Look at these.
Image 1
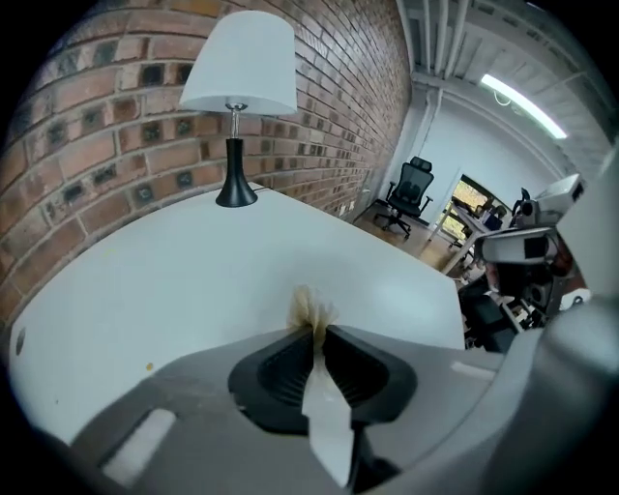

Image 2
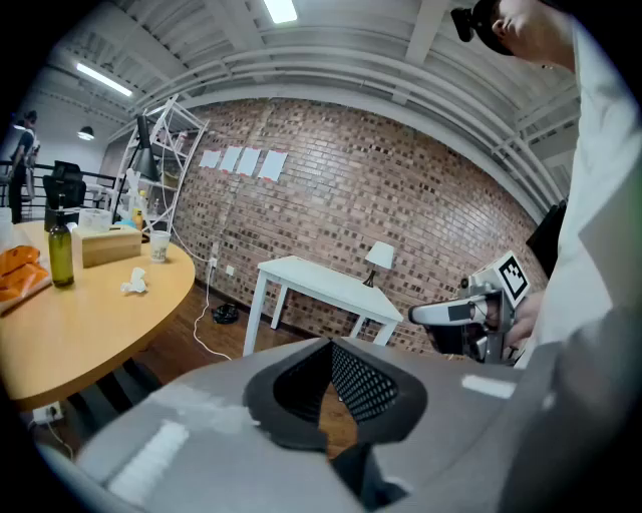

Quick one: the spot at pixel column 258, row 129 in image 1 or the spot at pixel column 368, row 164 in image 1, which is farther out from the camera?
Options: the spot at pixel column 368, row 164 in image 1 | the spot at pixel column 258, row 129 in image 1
the spot at pixel column 368, row 164 in image 1
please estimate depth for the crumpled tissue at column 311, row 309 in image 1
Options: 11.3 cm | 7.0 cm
11.3 cm
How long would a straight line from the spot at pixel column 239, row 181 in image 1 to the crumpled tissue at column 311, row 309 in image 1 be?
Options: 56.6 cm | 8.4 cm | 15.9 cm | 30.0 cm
30.0 cm
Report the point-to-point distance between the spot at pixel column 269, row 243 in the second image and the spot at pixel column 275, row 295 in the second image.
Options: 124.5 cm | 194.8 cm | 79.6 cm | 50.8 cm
50.8 cm
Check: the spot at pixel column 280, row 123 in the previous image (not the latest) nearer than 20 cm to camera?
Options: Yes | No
No
